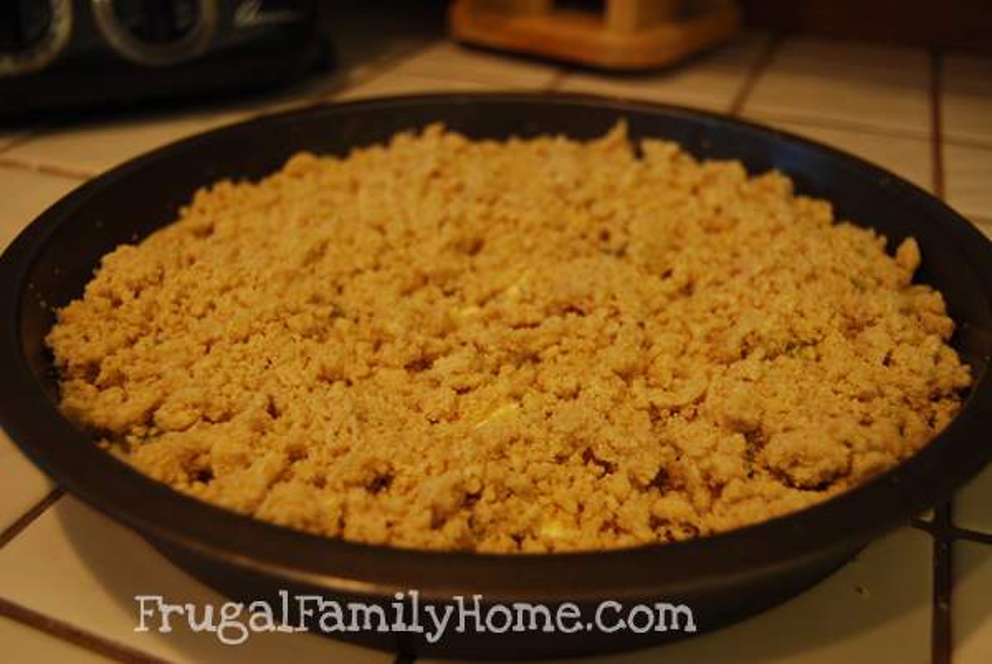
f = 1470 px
the point at <159, 166> observed depth (centimetres)	58.5
the ceramic tile @ <682, 78> observed depth (centimetres)	75.6
the point at <4, 367> observed depth (centimetres)	47.6
the point at <300, 385> observed depth (centimetres)	51.0
